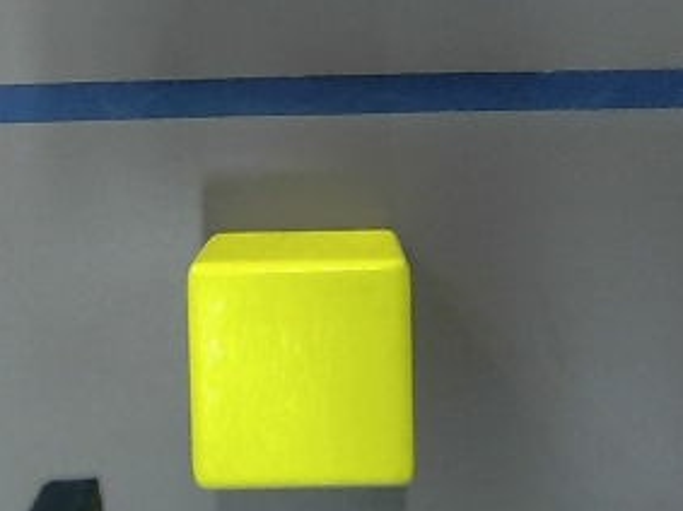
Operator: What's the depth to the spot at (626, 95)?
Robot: 29.4 cm
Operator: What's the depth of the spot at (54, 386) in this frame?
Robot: 30.9 cm
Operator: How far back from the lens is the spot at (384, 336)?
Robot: 25.3 cm
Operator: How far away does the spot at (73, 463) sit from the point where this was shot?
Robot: 31.4 cm
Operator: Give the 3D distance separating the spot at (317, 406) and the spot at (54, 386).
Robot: 9.0 cm
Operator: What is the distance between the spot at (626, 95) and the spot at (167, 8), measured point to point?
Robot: 12.2 cm
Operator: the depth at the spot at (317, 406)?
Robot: 25.5 cm
